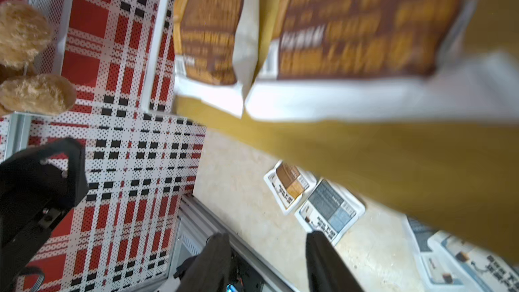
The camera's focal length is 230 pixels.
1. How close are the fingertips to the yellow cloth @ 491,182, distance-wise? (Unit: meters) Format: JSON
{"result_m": 0.079}
